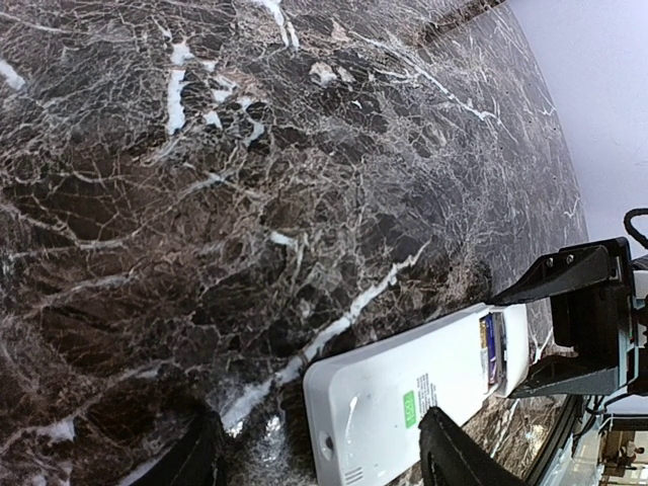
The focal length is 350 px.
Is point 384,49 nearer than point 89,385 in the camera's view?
No

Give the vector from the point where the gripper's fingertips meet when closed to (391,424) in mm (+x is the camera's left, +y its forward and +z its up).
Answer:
(-26, 22, -12)

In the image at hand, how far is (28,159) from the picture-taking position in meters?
0.073

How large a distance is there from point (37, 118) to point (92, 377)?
0.251 feet

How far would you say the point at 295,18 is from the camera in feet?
0.467

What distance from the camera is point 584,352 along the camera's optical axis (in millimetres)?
186

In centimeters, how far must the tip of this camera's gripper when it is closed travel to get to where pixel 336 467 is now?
2.2

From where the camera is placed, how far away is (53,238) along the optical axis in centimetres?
7.6

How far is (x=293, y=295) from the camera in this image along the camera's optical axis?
120mm

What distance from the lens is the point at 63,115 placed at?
0.080 m

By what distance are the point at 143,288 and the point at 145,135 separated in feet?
0.155

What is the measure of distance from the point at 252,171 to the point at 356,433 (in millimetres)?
97

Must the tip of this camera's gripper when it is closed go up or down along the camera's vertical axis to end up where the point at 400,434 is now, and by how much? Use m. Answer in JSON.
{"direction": "down", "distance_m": 0.019}

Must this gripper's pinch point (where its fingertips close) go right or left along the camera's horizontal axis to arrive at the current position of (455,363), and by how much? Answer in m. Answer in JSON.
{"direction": "right", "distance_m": 0.062}

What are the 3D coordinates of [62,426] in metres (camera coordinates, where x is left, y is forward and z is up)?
(0.069, 0.068, -0.050)

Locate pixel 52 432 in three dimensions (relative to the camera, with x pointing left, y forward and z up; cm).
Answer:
(7.2, 6.6, -5.2)

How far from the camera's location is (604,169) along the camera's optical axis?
1.632ft

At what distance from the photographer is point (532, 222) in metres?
0.288

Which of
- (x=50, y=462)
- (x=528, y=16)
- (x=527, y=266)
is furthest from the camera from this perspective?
(x=528, y=16)

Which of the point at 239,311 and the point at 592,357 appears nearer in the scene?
the point at 239,311

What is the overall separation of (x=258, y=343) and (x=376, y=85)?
14.0 cm

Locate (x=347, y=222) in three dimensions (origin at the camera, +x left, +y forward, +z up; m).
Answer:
(-0.013, 0.141, 0.009)

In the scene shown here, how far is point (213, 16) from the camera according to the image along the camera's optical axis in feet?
0.380

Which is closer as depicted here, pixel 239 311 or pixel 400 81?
pixel 239 311

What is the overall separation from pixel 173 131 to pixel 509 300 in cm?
18.8

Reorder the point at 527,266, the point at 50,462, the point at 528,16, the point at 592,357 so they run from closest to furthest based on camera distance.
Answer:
the point at 50,462 → the point at 592,357 → the point at 527,266 → the point at 528,16

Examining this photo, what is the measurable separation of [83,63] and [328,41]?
115mm
